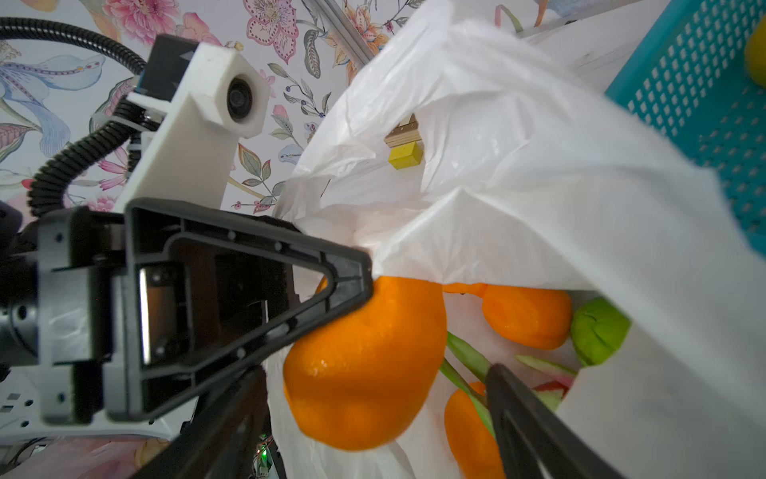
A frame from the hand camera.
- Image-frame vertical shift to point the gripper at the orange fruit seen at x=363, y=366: up
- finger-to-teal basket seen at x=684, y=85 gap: 36.4 cm
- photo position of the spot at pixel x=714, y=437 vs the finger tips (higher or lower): lower
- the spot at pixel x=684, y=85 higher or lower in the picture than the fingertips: higher
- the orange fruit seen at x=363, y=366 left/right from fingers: 0.2 cm left
